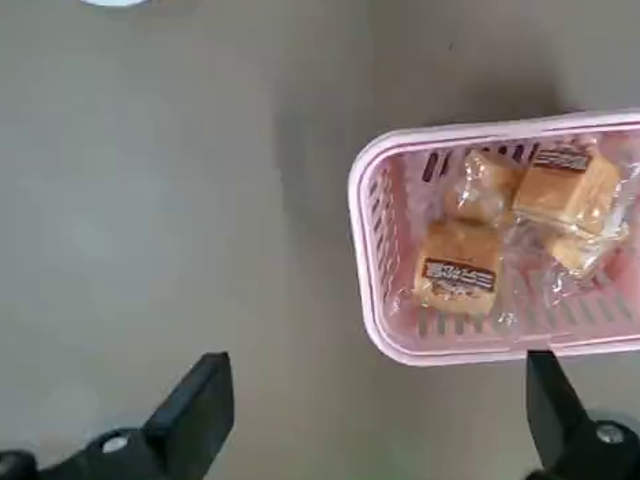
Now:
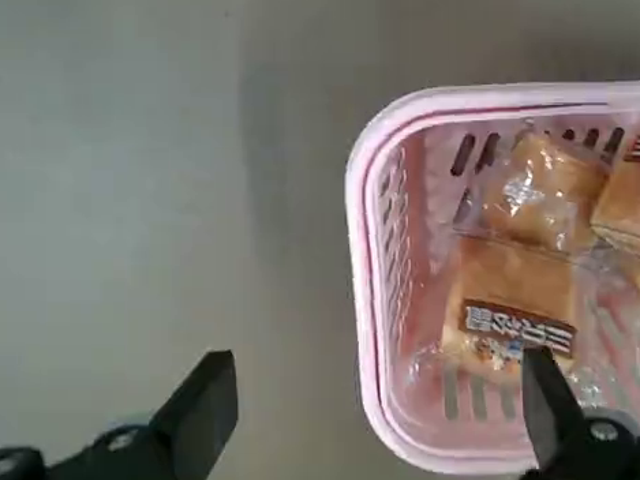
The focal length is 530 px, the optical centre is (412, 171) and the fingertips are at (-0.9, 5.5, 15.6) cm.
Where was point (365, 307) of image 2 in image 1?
[362, 267]
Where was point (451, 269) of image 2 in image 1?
[419, 241]
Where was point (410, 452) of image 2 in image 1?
[395, 353]
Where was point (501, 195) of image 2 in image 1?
[452, 194]
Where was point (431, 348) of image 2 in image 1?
[406, 288]
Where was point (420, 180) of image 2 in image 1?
[402, 184]
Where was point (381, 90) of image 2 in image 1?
[370, 121]
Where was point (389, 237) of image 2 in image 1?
[378, 222]
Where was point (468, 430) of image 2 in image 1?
[432, 340]
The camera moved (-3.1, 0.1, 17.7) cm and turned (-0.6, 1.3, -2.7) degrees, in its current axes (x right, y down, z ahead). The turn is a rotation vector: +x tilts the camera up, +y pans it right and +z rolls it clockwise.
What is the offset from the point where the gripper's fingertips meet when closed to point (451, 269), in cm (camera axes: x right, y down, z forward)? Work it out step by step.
Match in image 1: (419, 241)
Lens distortion: small
With the camera's turn undone = (419, 241) rotated by (0.6, -1.3, 2.7) degrees = (404, 235)
Shift in x = 404 - 451 = -47 px
Pixels from centre = 404 - 412 = -8 px
Depth = (focal length * move right - pixels from centre * move ahead) / shift = (530 * (-3.1) - (-8) * 17.7) / (-47) = (-1643 - (-141.6)) / (-47) = -1501.4 / (-47) = 31.9 cm
Right of the camera = (x - centre x) * depth / focal length = (451 - 412) * 31.9 / 530 = 2.3 cm
Down from the camera = (y - centre y) * depth / focal length = (269 - 171) * 31.9 / 530 = 5.9 cm
From the fingertips = (right, down, depth) - fingertips = (2.3, 5.9, 31.9) - (-0.9, 5.5, 15.6) = (3.2, 0.4, 16.3) cm
Between the fingers? no
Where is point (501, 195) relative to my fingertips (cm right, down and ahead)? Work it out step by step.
Match in image 1: (452, 194)
Lens distortion: small
With the camera's turn undone = (452, 194) rotated by (0.6, -1.3, 2.7) degrees = (439, 190)
Shift in x = 439 - 501 = -62 px
Pixels from centre = 439 - 412 = 27 px
Depth = (focal length * move right - pixels from centre * move ahead) / shift = (530 * (-3.1) - 27 * 17.7) / (-62) = (-1643 - 477.9) / (-62) = -2120.9 / (-62) = 34.2 cm
Right of the camera = (x - centre x) * depth / focal length = (501 - 412) * 34.2 / 530 = 5.7 cm
Down from the camera = (y - centre y) * depth / focal length = (195 - 171) * 34.2 / 530 = 1.5 cm
From the fingertips = (right, down, depth) - fingertips = (5.7, 1.5, 34.2) - (-0.9, 5.5, 15.6) = (6.6, -4.0, 18.6) cm
Between the fingers? no
